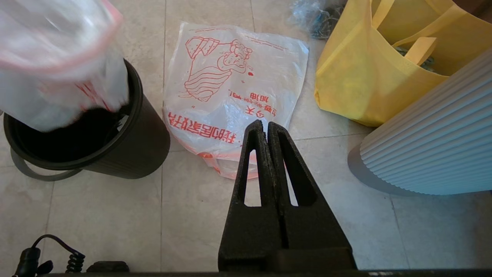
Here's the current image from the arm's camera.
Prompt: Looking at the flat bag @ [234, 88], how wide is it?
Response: 36.4 centimeters

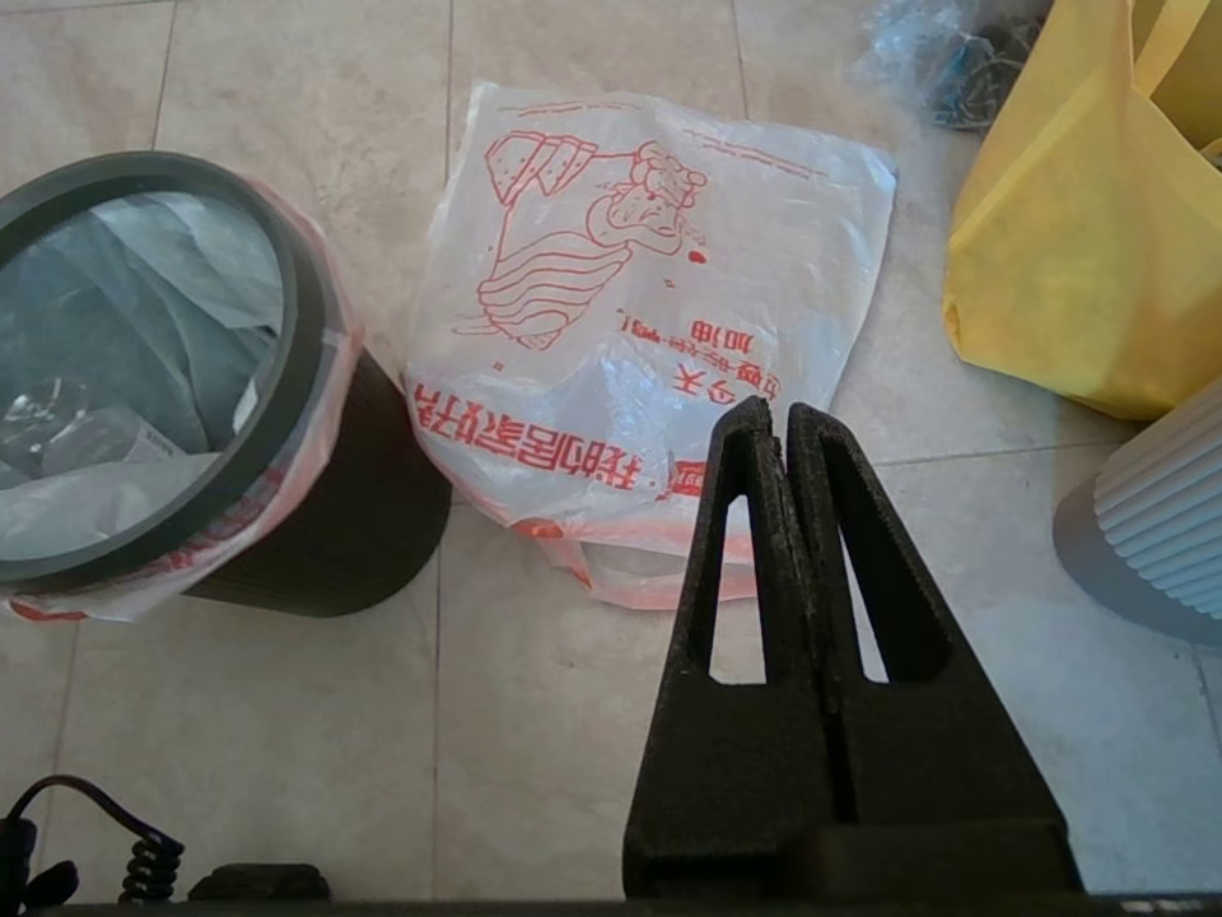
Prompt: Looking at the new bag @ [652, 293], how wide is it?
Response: 35.3 centimeters

